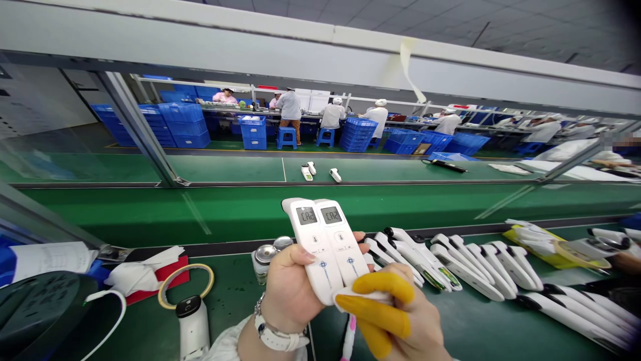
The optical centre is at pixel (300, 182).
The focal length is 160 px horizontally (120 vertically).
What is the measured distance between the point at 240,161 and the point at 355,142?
2853 millimetres

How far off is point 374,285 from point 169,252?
1.464 feet

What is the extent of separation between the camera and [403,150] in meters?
3.540

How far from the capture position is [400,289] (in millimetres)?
133

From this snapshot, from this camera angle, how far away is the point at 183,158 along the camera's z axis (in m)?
0.936

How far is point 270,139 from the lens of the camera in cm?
348.8

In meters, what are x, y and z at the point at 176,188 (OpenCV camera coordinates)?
(-0.494, 0.033, 0.624)

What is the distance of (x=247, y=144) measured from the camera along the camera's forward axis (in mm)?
2802

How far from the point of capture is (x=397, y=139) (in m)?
3.445

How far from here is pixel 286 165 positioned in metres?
0.865

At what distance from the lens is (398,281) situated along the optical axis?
137 mm

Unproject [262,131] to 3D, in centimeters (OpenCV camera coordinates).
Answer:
(-69.5, -119.8, 282.8)

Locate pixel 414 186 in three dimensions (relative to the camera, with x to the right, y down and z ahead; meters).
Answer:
(0.532, 0.027, 0.733)

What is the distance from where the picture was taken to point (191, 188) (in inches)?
26.02

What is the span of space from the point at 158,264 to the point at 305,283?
14.68 inches
